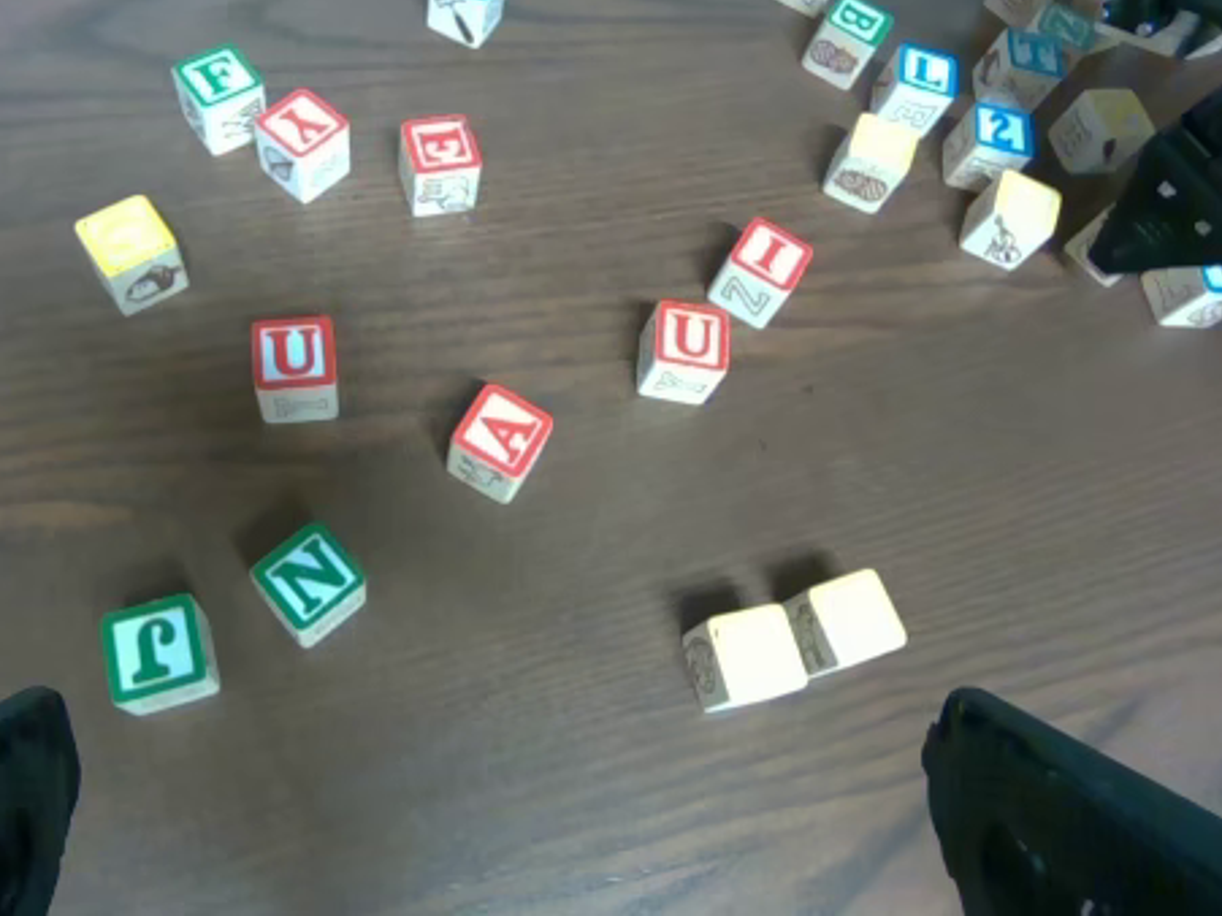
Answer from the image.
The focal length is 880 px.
**Question:** What's the distance from my viewpoint to the yellow-topped block at (123, 234)? A rough figure will do.
**Answer:** It's 35 cm away.

**Question:** how wide the green block at (310, 578) is? A rough figure will do.
**Answer:** The green block at (310, 578): about 3 cm.

**Question:** Find the distance between the yellow-topped block at (123, 234) and the green block at (310, 578). A rough figure will do.
**Answer:** That's roughly 16 cm.

**Question:** Find the depth of the green block at (310, 578). A rough figure will do.
**Answer:** Roughly 30 cm from the viewpoint.

